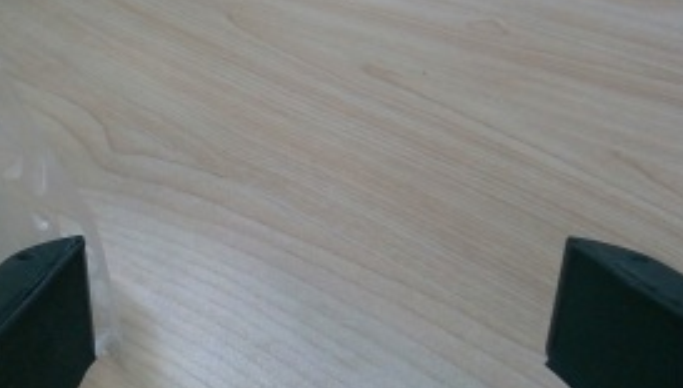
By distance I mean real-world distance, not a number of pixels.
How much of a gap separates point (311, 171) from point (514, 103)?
0.313 feet

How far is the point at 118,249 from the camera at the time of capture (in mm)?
209

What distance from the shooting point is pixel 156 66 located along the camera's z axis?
28.1 centimetres

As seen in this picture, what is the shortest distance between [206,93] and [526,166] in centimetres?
15.0

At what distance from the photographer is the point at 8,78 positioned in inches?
11.06

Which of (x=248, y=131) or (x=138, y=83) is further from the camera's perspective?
(x=138, y=83)

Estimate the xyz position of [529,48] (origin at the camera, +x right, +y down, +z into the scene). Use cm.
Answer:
(8.8, -6.9, 27.6)

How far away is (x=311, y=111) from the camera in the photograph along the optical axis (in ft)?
0.836

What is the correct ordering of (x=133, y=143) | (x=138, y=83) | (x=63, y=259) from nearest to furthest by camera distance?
(x=63, y=259) < (x=133, y=143) < (x=138, y=83)

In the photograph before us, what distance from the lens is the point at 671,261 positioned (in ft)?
0.662

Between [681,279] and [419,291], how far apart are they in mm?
116

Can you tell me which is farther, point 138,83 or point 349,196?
point 138,83

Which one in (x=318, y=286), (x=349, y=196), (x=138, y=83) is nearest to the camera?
(x=318, y=286)

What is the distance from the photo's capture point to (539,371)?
17.7cm

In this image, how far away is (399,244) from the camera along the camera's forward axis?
0.681 ft

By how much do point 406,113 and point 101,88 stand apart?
6.11 inches

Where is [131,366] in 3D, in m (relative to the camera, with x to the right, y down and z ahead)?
(-0.073, 0.060, 0.178)

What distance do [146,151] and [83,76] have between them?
2.94 inches

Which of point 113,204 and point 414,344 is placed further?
point 113,204

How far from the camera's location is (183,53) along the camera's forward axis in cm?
28.6

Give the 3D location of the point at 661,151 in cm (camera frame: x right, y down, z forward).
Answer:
(12.5, -1.6, 23.3)

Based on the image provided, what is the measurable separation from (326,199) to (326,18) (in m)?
0.124

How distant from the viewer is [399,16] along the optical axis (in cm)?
29.8
